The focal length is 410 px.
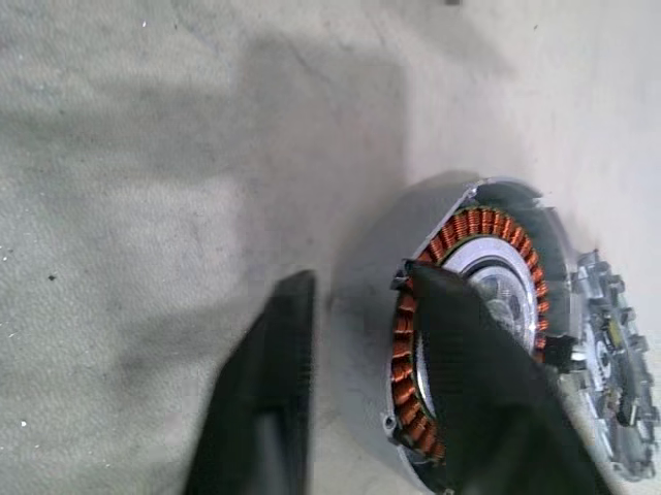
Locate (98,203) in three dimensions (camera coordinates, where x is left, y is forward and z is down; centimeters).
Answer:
(4.8, 8.5, -1.0)

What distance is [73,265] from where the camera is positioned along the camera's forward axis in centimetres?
8.4

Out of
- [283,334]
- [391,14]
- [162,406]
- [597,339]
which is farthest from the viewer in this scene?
[597,339]

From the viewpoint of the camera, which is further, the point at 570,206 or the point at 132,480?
the point at 570,206

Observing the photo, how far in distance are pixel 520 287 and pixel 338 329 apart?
7.0cm

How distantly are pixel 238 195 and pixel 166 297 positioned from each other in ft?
0.10

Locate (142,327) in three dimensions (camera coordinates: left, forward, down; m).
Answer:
(0.042, 0.091, 0.018)

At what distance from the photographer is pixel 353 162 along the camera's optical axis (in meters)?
0.12

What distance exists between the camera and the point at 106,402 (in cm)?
8.8

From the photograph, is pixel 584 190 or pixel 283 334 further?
pixel 584 190

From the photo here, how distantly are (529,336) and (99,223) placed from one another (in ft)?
0.45

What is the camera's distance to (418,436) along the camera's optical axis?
0.347 feet

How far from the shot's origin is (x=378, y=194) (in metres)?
0.13

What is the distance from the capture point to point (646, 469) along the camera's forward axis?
0.19 metres

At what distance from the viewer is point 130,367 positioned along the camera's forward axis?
9.0 centimetres

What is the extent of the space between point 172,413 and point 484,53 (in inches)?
6.44

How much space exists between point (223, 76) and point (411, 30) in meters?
0.07

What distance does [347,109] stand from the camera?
120mm

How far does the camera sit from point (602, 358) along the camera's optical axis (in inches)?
7.20

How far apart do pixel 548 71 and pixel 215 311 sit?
182 mm

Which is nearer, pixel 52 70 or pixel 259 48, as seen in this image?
pixel 52 70

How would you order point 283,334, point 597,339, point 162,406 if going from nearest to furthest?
point 283,334 < point 162,406 < point 597,339

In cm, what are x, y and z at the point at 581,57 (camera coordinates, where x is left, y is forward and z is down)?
(-12.9, 20.0, -9.6)
